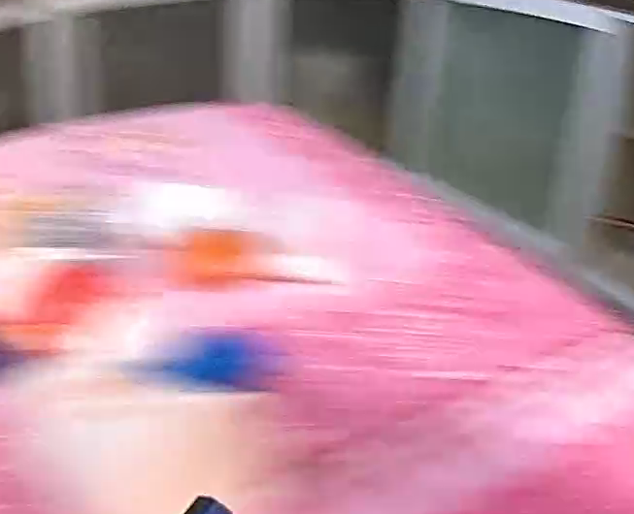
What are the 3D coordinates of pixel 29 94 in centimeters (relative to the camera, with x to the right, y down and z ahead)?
(-63.3, -35.4, 114.7)

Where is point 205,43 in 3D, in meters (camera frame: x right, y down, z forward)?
(-0.275, -0.487, 1.300)

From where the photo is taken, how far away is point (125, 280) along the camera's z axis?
37.4cm

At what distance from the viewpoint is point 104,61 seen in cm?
120.3

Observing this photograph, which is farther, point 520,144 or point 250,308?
point 520,144

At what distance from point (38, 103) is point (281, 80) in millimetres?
601

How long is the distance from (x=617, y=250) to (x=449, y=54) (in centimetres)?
64.9

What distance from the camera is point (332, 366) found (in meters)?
0.298

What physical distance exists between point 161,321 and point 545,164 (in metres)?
1.101

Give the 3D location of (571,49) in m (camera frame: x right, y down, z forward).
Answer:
(0.496, -0.443, 1.100)

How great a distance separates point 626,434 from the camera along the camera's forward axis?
0.247 metres

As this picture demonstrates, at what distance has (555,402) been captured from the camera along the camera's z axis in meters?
0.266

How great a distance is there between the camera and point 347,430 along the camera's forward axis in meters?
0.253

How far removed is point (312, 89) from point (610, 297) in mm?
902

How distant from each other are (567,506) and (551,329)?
0.134m

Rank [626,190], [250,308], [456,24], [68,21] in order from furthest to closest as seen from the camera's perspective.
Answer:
[456,24] → [626,190] → [68,21] → [250,308]

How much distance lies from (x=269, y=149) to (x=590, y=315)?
38.2cm

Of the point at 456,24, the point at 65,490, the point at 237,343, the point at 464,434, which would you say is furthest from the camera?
the point at 456,24

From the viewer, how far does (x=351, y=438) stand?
0.247m

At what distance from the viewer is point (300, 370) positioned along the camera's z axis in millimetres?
294

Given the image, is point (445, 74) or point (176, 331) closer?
point (176, 331)

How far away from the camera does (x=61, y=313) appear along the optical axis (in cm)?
33.6
